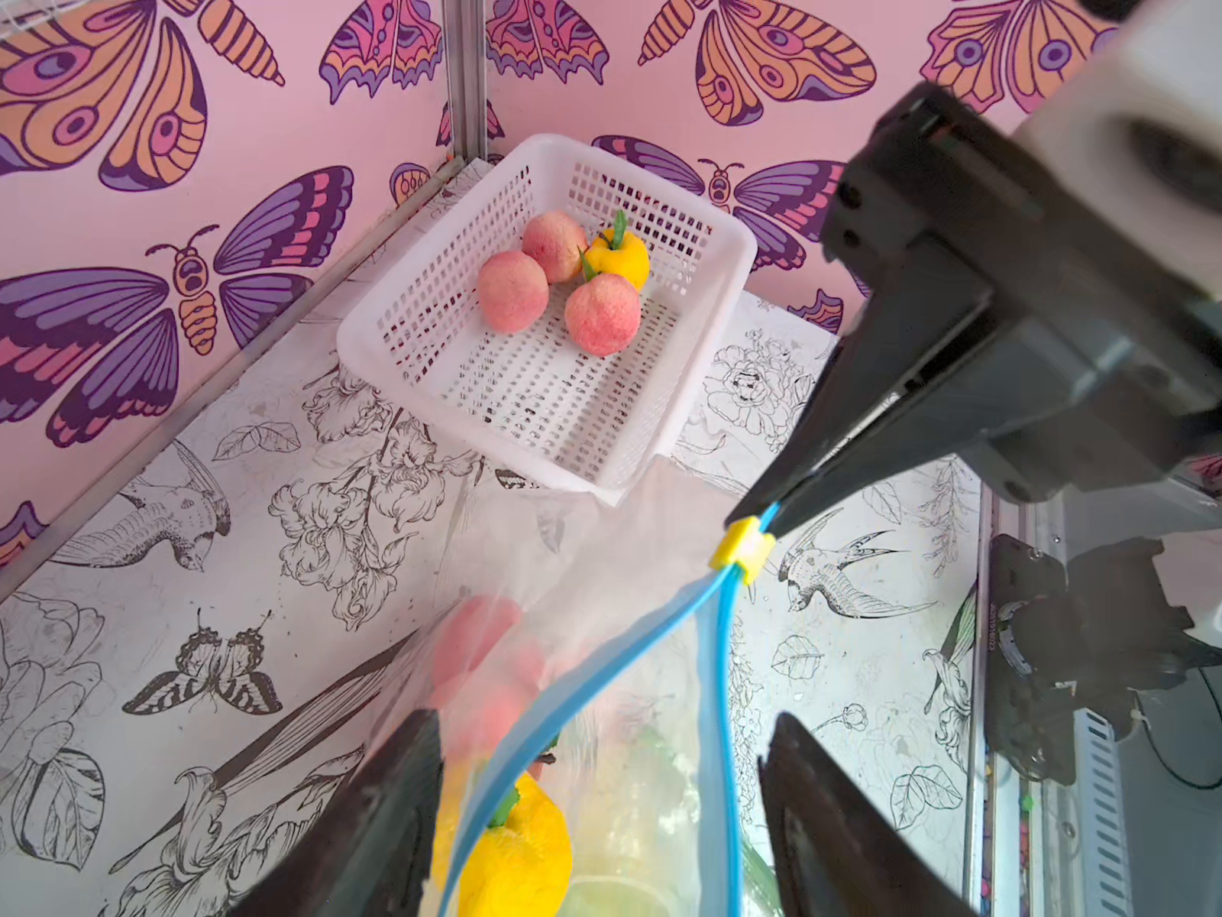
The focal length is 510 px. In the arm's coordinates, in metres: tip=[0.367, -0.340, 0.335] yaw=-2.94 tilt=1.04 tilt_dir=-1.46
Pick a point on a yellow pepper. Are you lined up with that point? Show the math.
Yellow pepper: pixel (520, 849)
Going straight down, the gripper lands at: (536, 781)
Error right in the picture ≈ -0.012 m
Error up in the picture ≈ -0.024 m
Picture right, in the arm's axes = (cos(yaw), sin(yaw)) = (cos(-2.94), sin(-2.94)) = (-0.980, -0.200)
Picture up, in the arm's axes = (-sin(yaw), cos(yaw)) = (0.200, -0.980)
Move = error right · picture right + error up · picture up = -0.012 · (-0.980, -0.200) + (-0.024) · (0.200, -0.980) = (0.007, 0.026) m
Goal = tip + move = (0.367, -0.340) + (0.007, 0.026) = (0.374, -0.314) m
Distance to move = √(0.007² + 0.026²) = 0.027 m
Lined up (within 0.02 m)? 0.027 ≥ 0.02, so no
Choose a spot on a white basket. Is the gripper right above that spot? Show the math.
White basket: pixel (436, 262)
Going straight down, the gripper lands at: (536, 781)
Error right in the picture ≈ -0.118 m
Error up in the picture ≈ 0.365 m
Picture right, in the arm's axes = (cos(yaw), sin(yaw)) = (cos(-2.94), sin(-2.94)) = (-0.980, -0.200)
Picture up, in the arm's axes = (-sin(yaw), cos(yaw)) = (0.200, -0.980)
Move = error right · picture right + error up · picture up = -0.118 · (-0.980, -0.200) + 0.365 · (0.200, -0.980) = (0.189, -0.334) m
Goal = tip + move = (0.367, -0.340) + (0.189, -0.334) = (0.556, -0.674) m
Distance to move = √(0.189² + (-0.334)²) = 0.384 m
Lined up (within 0.02 m)? 0.384 ≥ 0.02, so no
